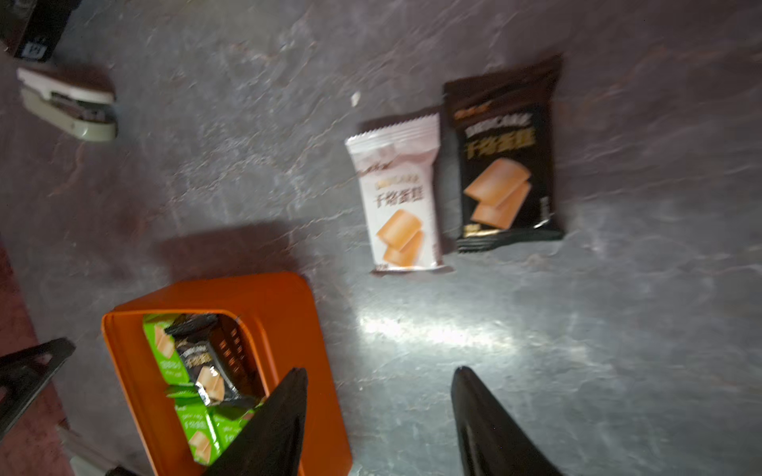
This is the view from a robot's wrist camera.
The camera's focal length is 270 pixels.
Q1. If a hook dragged the black packet at (503, 165) horizontally until it lined up with the picture's centre, would it move left or right?
A1. left

Q2. If I draw an arrow from the black packet at (503, 165) to the gripper, does it point left or right?
A2. left

